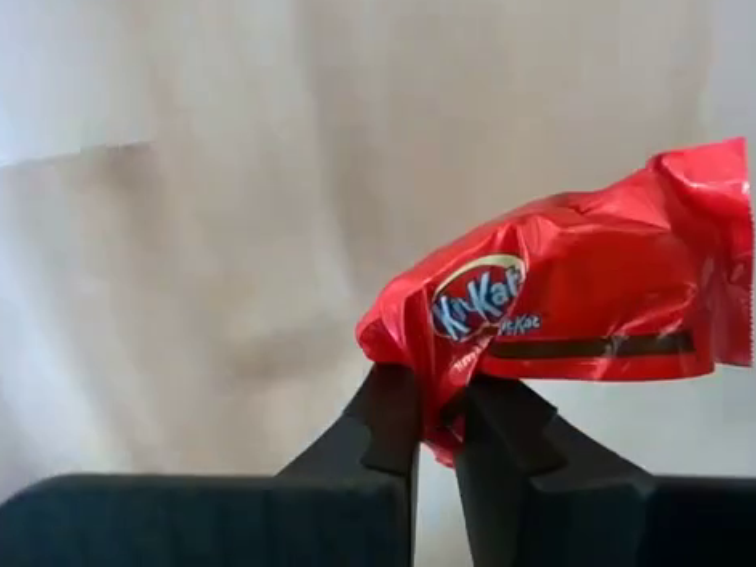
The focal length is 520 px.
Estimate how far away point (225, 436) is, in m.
0.163
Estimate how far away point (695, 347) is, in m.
0.080
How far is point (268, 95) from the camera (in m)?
0.119
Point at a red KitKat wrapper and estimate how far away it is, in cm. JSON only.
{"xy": [589, 288], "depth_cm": 8.0}
